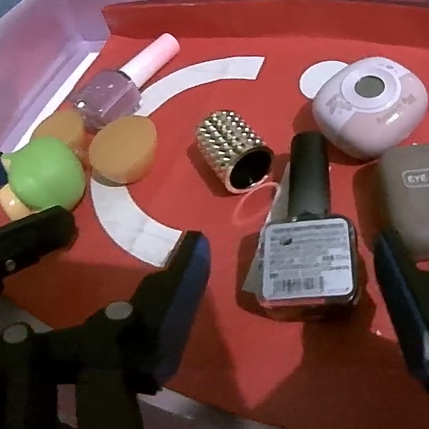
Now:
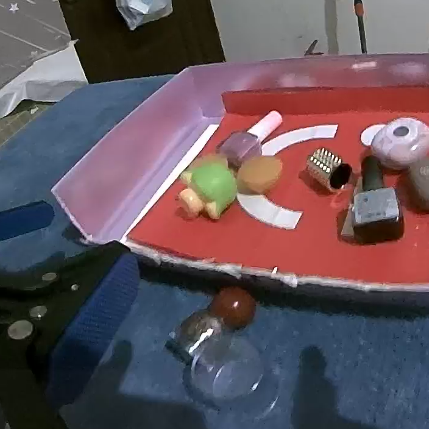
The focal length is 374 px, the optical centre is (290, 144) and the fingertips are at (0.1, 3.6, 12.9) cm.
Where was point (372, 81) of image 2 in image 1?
out of view
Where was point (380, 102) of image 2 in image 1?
[338, 23]
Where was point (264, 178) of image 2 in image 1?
[123, 162]
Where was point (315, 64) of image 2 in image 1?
out of view
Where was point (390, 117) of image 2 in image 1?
[352, 51]
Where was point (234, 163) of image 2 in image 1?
[92, 124]
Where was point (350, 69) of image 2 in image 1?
out of view
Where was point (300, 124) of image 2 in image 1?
[206, 54]
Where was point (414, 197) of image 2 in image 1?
[387, 226]
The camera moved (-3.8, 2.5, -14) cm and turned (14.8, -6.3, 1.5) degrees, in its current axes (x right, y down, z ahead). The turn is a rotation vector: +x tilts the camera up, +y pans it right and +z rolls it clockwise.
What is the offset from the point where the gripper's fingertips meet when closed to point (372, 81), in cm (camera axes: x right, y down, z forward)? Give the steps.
Same point in image 1: out of view, so can't triangulate
Estimated depth ≈ 35.7 cm
Right of the camera ≈ 8.1 cm
Down from the camera ≈ -6.1 cm
From the fingertips = (right, down, depth) - fingertips = (8.1, -6.1, 35.7) - (0.1, 3.6, 12.9) = (8.0, -9.7, 22.8) cm
Would the fingertips close on that exact spot? no
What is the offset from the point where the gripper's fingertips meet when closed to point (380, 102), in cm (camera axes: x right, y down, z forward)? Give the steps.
Same point in image 1: (338, 23)
Lens distortion: too large to triangulate
Estimated depth ≈ 36.1 cm
Right of the camera ≈ 8.9 cm
Down from the camera ≈ -4.2 cm
From the fingertips = (right, down, depth) - fingertips = (8.9, -4.2, 36.1) - (0.1, 3.6, 12.9) = (8.8, -7.8, 23.2) cm
Would the fingertips close on that exact spot? no
